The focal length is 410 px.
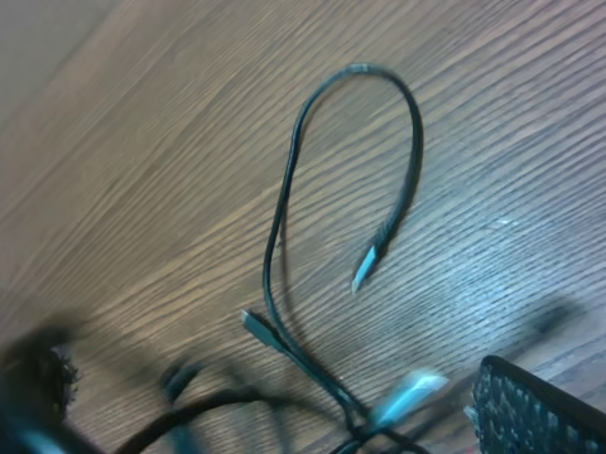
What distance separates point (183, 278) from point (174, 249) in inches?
1.13

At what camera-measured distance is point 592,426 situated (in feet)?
0.216

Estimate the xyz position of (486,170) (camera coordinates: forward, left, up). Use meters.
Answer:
(0.234, -0.102, 0.031)

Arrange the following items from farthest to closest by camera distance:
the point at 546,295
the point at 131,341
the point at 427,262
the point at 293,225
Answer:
1. the point at 131,341
2. the point at 293,225
3. the point at 427,262
4. the point at 546,295

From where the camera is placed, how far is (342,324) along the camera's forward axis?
0.252 meters

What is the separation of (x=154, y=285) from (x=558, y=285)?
285mm

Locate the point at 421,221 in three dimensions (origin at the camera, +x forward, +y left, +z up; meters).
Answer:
(0.245, -0.069, 0.003)

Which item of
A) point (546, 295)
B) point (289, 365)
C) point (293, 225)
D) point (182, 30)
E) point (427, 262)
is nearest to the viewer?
point (546, 295)

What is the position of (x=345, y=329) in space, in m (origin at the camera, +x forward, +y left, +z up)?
(0.251, -0.025, -0.062)

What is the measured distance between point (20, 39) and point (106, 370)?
443 millimetres

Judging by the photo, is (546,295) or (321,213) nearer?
(546,295)

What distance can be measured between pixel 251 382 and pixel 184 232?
0.136 metres

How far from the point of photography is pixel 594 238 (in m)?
0.202

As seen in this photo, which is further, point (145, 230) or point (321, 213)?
point (145, 230)

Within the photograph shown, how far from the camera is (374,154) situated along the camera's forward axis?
27.0 cm

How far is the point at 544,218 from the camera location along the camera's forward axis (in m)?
0.214

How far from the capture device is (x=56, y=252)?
1.407 ft

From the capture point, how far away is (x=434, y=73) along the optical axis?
0.263 metres

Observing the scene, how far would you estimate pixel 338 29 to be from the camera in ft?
1.018

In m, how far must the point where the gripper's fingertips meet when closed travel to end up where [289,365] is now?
0.177

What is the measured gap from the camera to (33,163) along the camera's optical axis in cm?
50.9

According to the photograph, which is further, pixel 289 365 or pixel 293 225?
pixel 293 225

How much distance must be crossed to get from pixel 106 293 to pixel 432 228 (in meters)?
0.294

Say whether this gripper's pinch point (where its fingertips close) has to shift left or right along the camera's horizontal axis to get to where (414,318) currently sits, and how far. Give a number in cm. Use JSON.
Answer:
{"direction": "right", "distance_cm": 6.8}

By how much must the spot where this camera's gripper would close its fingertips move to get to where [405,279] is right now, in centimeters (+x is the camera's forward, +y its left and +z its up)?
(14.5, -6.5, 0.4)

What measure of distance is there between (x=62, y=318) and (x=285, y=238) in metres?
0.265

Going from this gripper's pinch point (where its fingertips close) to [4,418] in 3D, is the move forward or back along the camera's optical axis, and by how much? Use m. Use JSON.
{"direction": "back", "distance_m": 0.028}
